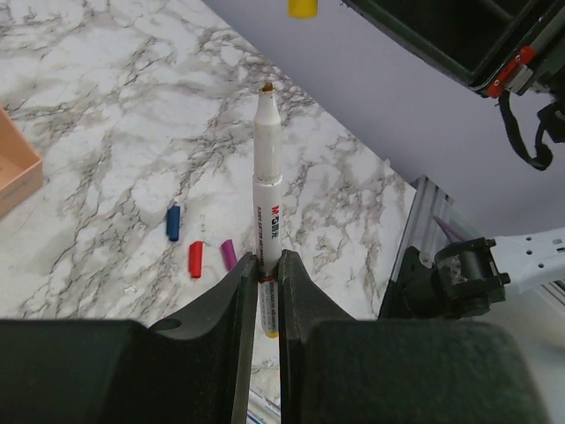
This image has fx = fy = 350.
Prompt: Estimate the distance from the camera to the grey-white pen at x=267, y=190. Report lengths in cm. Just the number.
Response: 11.3

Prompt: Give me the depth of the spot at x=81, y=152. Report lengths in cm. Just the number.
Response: 38.3

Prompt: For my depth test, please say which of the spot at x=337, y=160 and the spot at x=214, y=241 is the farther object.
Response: spot at x=337, y=160

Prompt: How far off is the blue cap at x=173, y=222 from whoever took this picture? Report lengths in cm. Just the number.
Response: 38.8

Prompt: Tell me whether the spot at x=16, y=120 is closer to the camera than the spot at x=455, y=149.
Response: yes

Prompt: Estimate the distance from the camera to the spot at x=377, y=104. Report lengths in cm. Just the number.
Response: 66.8

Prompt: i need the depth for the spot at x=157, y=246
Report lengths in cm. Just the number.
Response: 37.5

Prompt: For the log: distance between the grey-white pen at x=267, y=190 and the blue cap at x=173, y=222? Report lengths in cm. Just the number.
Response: 30.0

